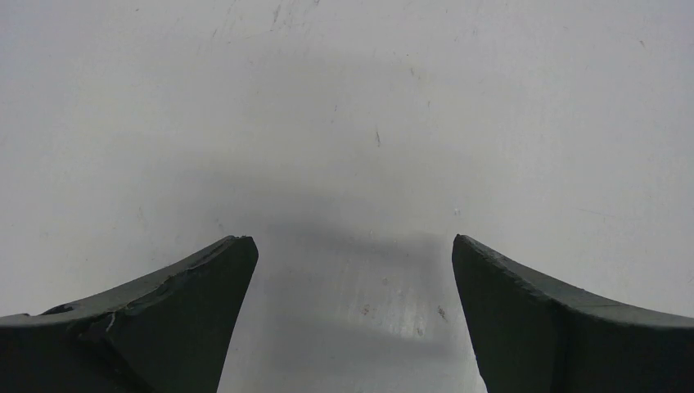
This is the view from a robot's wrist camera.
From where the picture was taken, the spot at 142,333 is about 7 cm away.
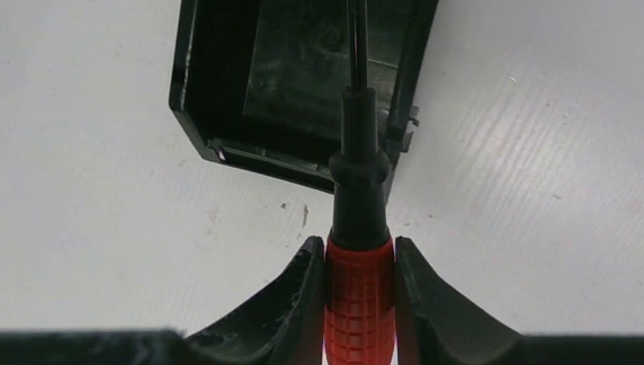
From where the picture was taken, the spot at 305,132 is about 32 cm away.
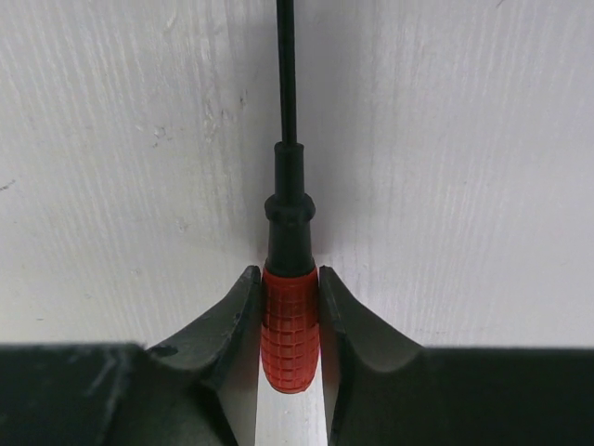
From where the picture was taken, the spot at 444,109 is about 13 cm away.
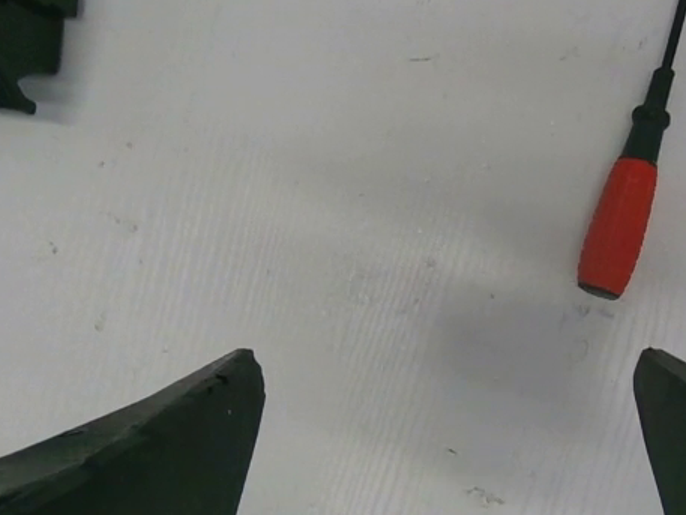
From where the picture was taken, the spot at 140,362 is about 32 cm away.
